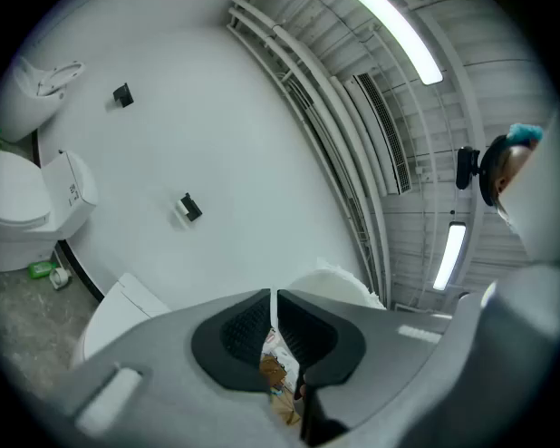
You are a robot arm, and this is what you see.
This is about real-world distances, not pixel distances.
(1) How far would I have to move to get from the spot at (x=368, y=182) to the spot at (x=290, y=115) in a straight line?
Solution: 127 centimetres
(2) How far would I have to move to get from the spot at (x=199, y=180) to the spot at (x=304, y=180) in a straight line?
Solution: 114 centimetres
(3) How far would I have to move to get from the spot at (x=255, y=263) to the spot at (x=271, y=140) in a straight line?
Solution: 128 centimetres
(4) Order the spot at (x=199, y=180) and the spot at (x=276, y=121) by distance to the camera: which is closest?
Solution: the spot at (x=199, y=180)
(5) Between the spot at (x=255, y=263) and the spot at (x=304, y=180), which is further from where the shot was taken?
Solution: the spot at (x=304, y=180)
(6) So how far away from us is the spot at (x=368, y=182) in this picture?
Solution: 146 centimetres
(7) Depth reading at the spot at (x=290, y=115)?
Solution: 146 centimetres
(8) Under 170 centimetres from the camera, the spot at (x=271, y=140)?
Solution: yes
